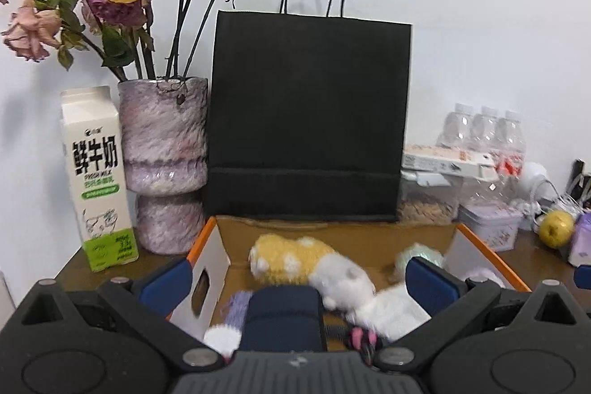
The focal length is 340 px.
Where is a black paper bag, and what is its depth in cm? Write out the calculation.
Location: (307, 116)
Edges: (208, 112), (405, 126)
Span in the image = sqrt((405 - 208)^2 + (126 - 112)^2) = 197 px
Real span ≈ 25.1 cm
Distance from the camera = focal length * real span / span in the image = 340 * 25.1 / 197 = 43.3 cm
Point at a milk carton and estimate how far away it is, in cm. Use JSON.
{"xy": [97, 178], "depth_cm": 35.5}
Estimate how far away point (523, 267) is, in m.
0.421
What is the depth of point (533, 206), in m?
0.554
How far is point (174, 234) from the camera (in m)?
0.432
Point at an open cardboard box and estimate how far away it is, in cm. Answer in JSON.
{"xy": [347, 234], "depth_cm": 41.2}
